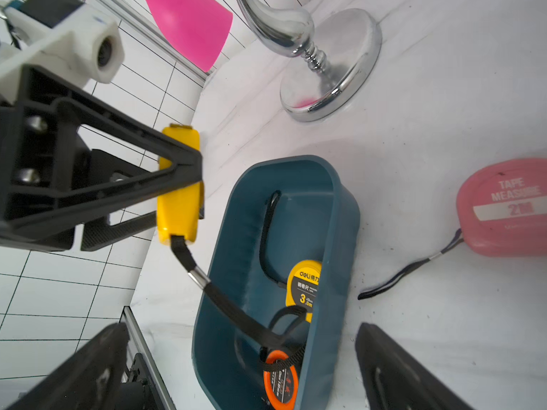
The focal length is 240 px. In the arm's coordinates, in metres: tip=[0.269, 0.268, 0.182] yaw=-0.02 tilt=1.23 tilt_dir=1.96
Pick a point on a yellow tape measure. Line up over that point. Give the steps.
Yellow tape measure: at (180, 205)
Where the gripper would land: (401, 354)
Error right in the picture ≈ -0.025 m
Error up in the picture ≈ 0.060 m
Picture right, in the arm's axes = (cos(yaw), sin(yaw)) = (cos(-0.02), sin(-0.02)) = (1.000, -0.020)
Picture up, in the arm's axes = (-sin(yaw), cos(yaw)) = (0.020, 1.000)
Move = error right × picture right + error up × picture up = -0.025 × (1.000, -0.020) + 0.060 × (0.020, 1.000) = (-0.024, 0.060) m
Target = tip + move = (0.269, 0.268) + (-0.024, 0.060) = (0.245, 0.328) m
Length of the move = √((-0.024)² + 0.060²) = 0.065 m
Lined up before moving (within 0.02 m)? 0.065 ≥ 0.02, so no
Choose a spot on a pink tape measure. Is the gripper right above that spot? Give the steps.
Pink tape measure: at (522, 208)
Where the gripper would land: (401, 354)
Error right in the picture ≈ 0.100 m
Error up in the picture ≈ 0.069 m
Picture right, in the arm's axes = (cos(yaw), sin(yaw)) = (cos(-0.02), sin(-0.02)) = (1.000, -0.020)
Picture up, in the arm's axes = (-sin(yaw), cos(yaw)) = (0.020, 1.000)
Move = error right × picture right + error up × picture up = 0.100 × (1.000, -0.020) + 0.069 × (0.020, 1.000) = (0.101, 0.067) m
Target = tip + move = (0.269, 0.268) + (0.101, 0.067) = (0.370, 0.335) m
Length of the move = √(0.101² + 0.067²) = 0.121 m
Lined up (within 0.02 m)? 0.121 ≥ 0.02, so no
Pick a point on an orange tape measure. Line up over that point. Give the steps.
Orange tape measure: at (279, 383)
Where the gripper would land: (401, 354)
Error right in the picture ≈ -0.100 m
Error up in the picture ≈ -0.020 m
Picture right, in the arm's axes = (cos(yaw), sin(yaw)) = (cos(-0.02), sin(-0.02)) = (1.000, -0.020)
Picture up, in the arm's axes = (-sin(yaw), cos(yaw)) = (0.020, 1.000)
Move = error right × picture right + error up × picture up = -0.100 × (1.000, -0.020) + (-0.020) × (0.020, 1.000) = (-0.100, -0.018) m
Target = tip + move = (0.269, 0.268) + (-0.100, -0.018) = (0.169, 0.250) m
Length of the move = √((-0.100)² + (-0.018)²) = 0.102 m
Lined up before moving (within 0.02 m)? 0.102 ≥ 0.02, so no
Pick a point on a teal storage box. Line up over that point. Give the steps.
Teal storage box: at (234, 246)
Where the gripper would land: (401, 354)
Error right in the picture ≈ -0.152 m
Error up in the picture ≈ 0.119 m
Picture right, in the arm's axes = (cos(yaw), sin(yaw)) = (cos(-0.02), sin(-0.02)) = (1.000, -0.020)
Picture up, in the arm's axes = (-sin(yaw), cos(yaw)) = (0.020, 1.000)
Move = error right × picture right + error up × picture up = -0.152 × (1.000, -0.020) + 0.119 × (0.020, 1.000) = (-0.150, 0.122) m
Target = tip + move = (0.269, 0.268) + (-0.150, 0.122) = (0.119, 0.390) m
Length of the move = √((-0.150)² + 0.122²) = 0.193 m
Lined up before moving (within 0.02 m)? 0.193 ≥ 0.02, so no
